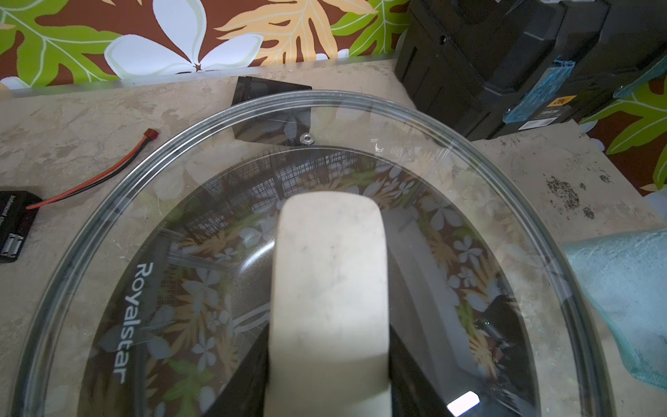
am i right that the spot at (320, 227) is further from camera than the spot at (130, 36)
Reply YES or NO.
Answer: NO
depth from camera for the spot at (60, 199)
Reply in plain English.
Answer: The spot at (60, 199) has a depth from the camera of 25.7 cm.
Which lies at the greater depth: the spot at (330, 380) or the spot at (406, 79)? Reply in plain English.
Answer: Seen from the camera, of the spot at (330, 380) and the spot at (406, 79) the further one is the spot at (406, 79).
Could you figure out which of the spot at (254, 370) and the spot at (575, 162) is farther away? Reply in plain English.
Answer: When the spot at (254, 370) and the spot at (575, 162) are compared by camera distance, the farther is the spot at (575, 162).
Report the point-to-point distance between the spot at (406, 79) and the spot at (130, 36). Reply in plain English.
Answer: The distance separating the spot at (406, 79) and the spot at (130, 36) is roughly 42.8 cm.
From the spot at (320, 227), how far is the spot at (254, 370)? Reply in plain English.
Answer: Going straight from the spot at (320, 227) to the spot at (254, 370) covers 4.6 cm.
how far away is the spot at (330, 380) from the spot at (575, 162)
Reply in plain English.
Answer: Between the spot at (575, 162) and the spot at (330, 380), the distance is 57.2 cm.
